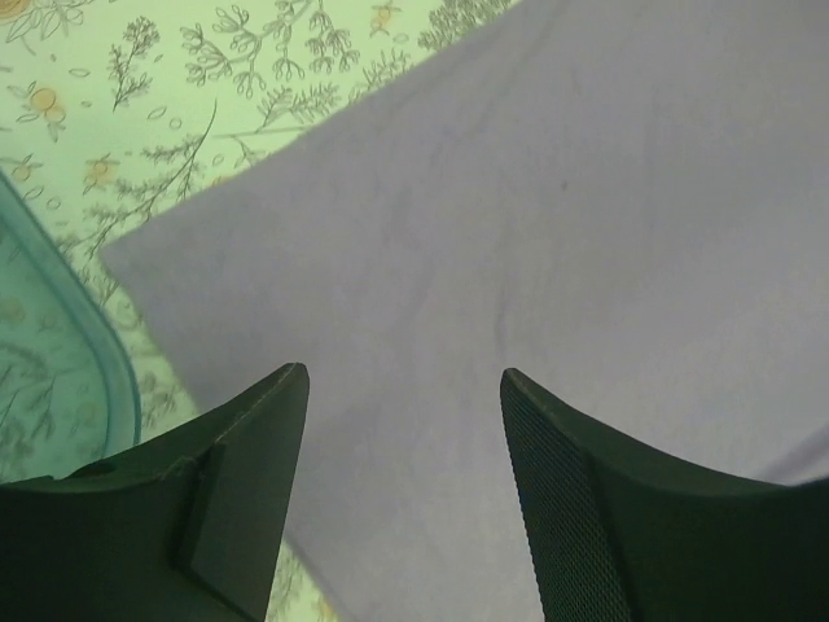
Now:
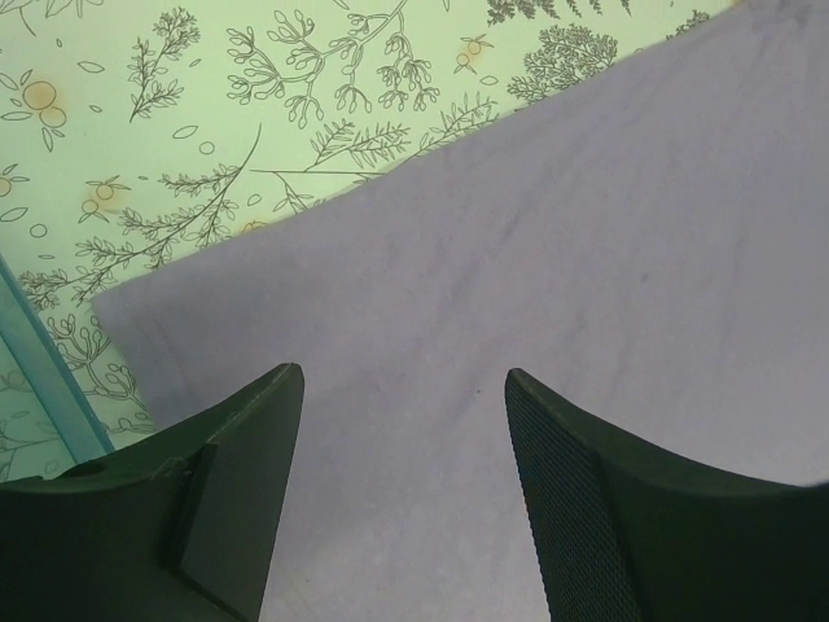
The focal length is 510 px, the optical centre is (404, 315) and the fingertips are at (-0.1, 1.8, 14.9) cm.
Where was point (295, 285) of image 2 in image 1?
[259, 224]
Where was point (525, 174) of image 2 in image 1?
[442, 110]
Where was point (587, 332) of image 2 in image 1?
[517, 238]
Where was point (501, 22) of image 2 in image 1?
out of view
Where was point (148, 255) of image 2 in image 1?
[139, 213]
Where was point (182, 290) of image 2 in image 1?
[169, 237]
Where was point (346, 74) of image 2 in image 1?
[280, 50]
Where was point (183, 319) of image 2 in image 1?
[172, 261]
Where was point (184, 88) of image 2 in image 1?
[152, 79]
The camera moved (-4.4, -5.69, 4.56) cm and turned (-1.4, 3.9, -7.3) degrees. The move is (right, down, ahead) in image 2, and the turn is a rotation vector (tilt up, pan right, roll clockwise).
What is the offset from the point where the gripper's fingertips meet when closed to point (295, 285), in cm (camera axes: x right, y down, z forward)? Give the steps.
Match in image 1: (259, 224)
Lens distortion: small
Corrected for the turn = (259, 224) rotated by (1.4, -3.9, 7.3) degrees = (234, 189)
Shift in y = 189 - 285 = -96 px
Pixels from centre = 189 - 315 = -126 px
Depth = (focal length × move down - pixels from centre × move ahead) / shift = (510 × (-5.69) - (-126) × 4.56) / (-96) = (-2901.9 - (-574.56)) / (-96) = -2327.34 / (-96) = 24.2 cm
Right of the camera = (x - centre x) × depth / focal length = (295 - 404) × 24.2 / 510 = -5.2 cm
Down from the camera = (y - centre y) × depth / focal length = (285 - 315) × 24.2 / 510 = -1.4 cm
From the fingertips = (right, down, depth) - fingertips = (-5.2, -1.4, 24.2) - (-0.1, 1.8, 14.9) = (-5.1, -3.2, 9.3) cm
Is that point where the fingertips would close? no
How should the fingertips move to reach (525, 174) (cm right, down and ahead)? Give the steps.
Match in image 1: (442, 110)
Lens distortion: small
Corrected for the turn = (442, 110) rotated by (1.4, -3.9, 7.3) degrees = (434, 101)
Shift in x = 434 - 525 = -91 px
Pixels from centre = 434 - 404 = 30 px
Depth = (focal length × move right - pixels from centre × move ahead) / shift = (510 × (-4.4) - 30 × 4.56) / (-91) = (-2244 - 136.8) / (-91) = -2380.8 / (-91) = 26.2 cm
Right of the camera = (x - centre x) × depth / focal length = (525 - 404) × 26.2 / 510 = 6.2 cm
Down from the camera = (y - centre y) × depth / focal length = (174 - 315) × 26.2 / 510 = -7.2 cm
From the fingertips = (right, down, depth) - fingertips = (6.2, -7.2, 26.2) - (-0.1, 1.8, 14.9) = (6.3, -9.0, 11.3) cm
Is that point where the fingertips would close? no
